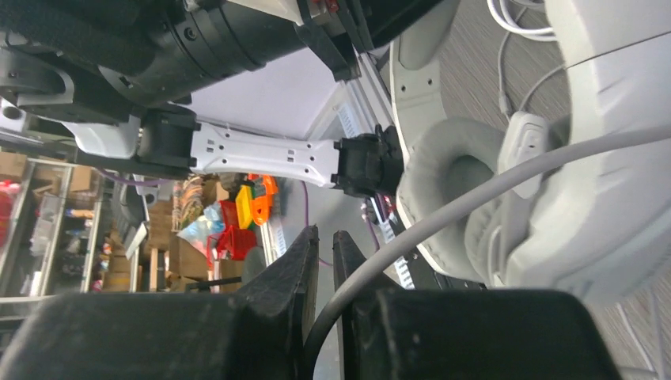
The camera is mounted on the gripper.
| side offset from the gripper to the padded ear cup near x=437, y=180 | right 73 mm |
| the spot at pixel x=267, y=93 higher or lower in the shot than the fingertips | higher |
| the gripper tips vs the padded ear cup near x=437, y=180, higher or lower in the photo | lower |
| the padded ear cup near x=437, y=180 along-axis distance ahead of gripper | 70 mm |
